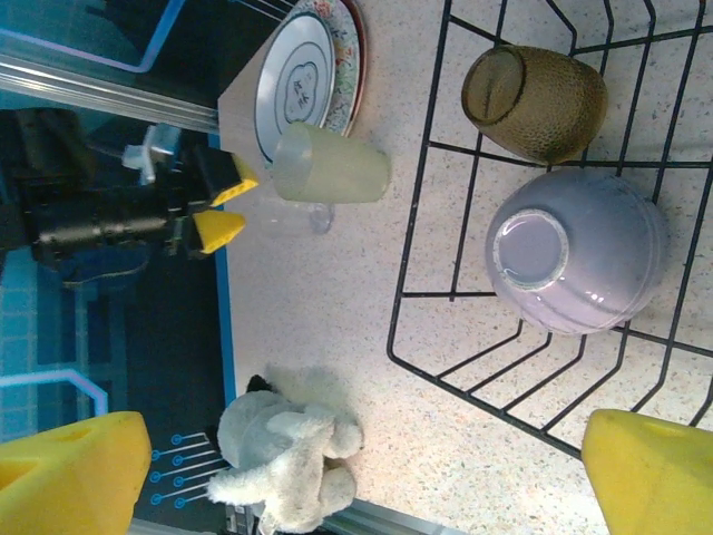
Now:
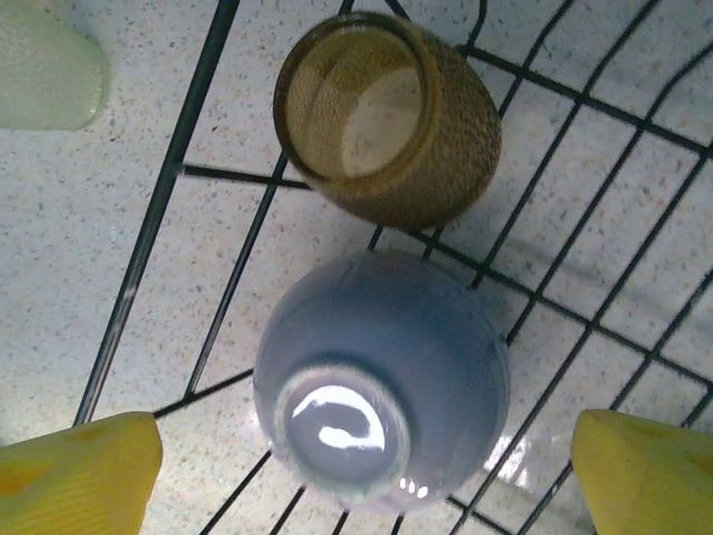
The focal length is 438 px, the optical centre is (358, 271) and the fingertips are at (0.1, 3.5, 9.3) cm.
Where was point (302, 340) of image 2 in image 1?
[504, 213]
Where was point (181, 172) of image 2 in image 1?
[428, 145]
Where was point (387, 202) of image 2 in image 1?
[522, 124]
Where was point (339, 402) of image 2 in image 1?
[525, 230]
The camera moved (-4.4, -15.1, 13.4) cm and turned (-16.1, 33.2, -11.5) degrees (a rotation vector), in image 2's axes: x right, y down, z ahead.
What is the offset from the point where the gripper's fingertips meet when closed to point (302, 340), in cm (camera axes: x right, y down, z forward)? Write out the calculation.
Same point in image 1: (504, 213)
Lens distortion: small
Corrected for the turn = (504, 213) rotated by (16.1, -33.2, 11.5) degrees = (266, 86)
Parallax in y = 86 − 340 = -254 px
Pixels from centre = 86 − 271 = -185 px
Depth = (focal length × move down − pixels from centre × move ahead) ÷ parallax = (438 × (-15.1) − (-185) × 13.4) ÷ (-254) = (-6613.8 − (-2479)) ÷ (-254) = -4134.8 ÷ (-254) = 16.3 cm
Right of the camera = (x − centre x) × depth ÷ focal length = (302 − 358) × 16.3 ÷ 438 = -2.1 cm
Down from the camera = (y − centre y) × depth ÷ focal length = (340 − 271) × 16.3 ÷ 438 = 2.6 cm
From the fingertips = (right, down, depth) − fingertips = (-2.1, 2.6, 16.3) − (0.1, 3.5, 9.3) = (-2.2, -0.9, 7.0) cm
Is that point where the fingertips would close? no
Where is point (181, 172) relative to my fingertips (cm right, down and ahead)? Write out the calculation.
Same point in image 1: (428, 145)
Lens distortion: small
Corrected for the turn = (428, 145) rotated by (16.1, -33.2, 11.5) degrees = (199, -29)
Parallax in y = -29 − 172 = -201 px
Pixels from centre = -29 − 271 = -300 px
Depth = (focal length × move down − pixels from centre × move ahead) ÷ parallax = (438 × (-15.1) − (-300) × 13.4) ÷ (-201) = (-6613.8 − (-4020)) ÷ (-201) = -2593.8 ÷ (-201) = 12.9 cm
Right of the camera = (x − centre x) × depth ÷ focal length = (181 − 358) × 12.9 ÷ 438 = -5.2 cm
Down from the camera = (y − centre y) × depth ÷ focal length = (172 − 271) × 12.9 ÷ 438 = -2.9 cm
From the fingertips = (right, down, depth) − fingertips = (-5.2, -2.9, 12.9) − (0.1, 3.5, 9.3) = (-5.3, -6.4, 3.6) cm
Is that point where the fingertips would close? no
